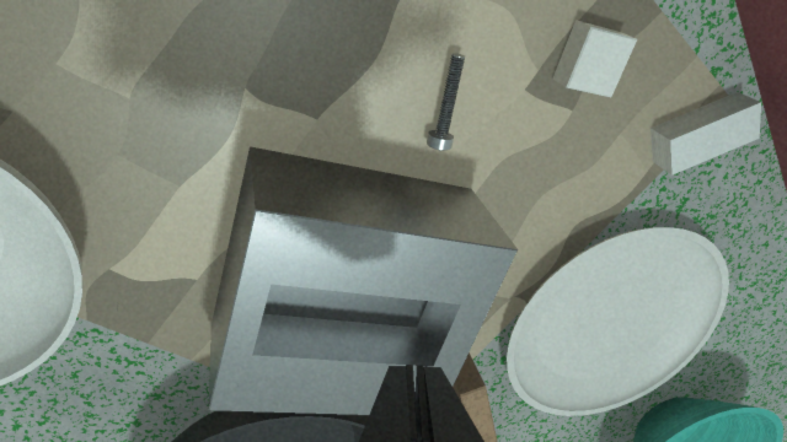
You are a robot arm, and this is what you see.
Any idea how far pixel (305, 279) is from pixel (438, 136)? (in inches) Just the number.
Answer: 3.4
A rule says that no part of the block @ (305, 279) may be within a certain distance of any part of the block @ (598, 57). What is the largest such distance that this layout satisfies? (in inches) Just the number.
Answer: 2.4
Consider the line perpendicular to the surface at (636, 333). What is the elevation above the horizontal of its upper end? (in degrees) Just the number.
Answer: 90
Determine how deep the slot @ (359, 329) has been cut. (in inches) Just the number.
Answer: 1.0
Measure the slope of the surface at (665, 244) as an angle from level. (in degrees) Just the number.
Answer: 22
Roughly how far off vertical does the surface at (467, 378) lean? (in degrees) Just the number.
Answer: 0
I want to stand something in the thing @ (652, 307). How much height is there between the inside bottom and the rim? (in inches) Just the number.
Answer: 0.4
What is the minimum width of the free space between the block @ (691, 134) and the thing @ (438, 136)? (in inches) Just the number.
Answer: 4.1
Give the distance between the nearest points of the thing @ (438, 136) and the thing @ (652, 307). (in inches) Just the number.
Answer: 3.8
